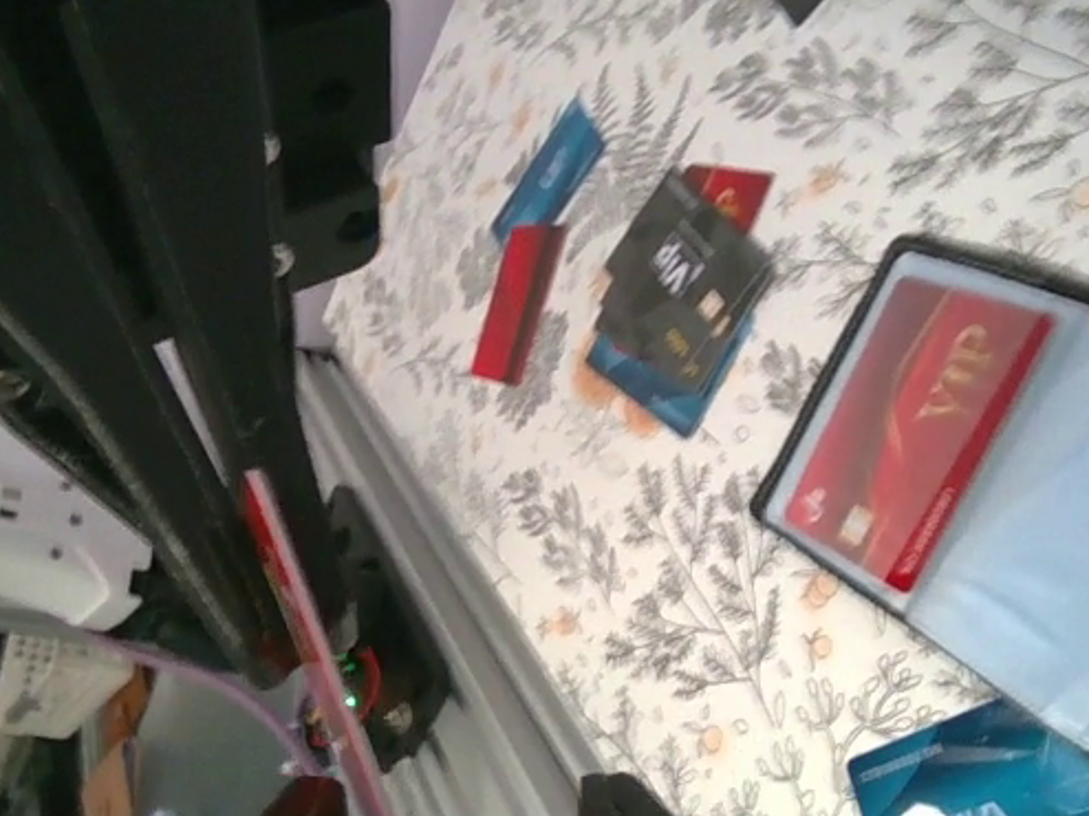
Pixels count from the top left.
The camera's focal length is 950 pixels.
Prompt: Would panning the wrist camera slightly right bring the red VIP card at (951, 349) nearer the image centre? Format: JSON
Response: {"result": "yes"}

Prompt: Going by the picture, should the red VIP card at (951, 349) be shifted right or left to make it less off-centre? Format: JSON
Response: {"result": "left"}

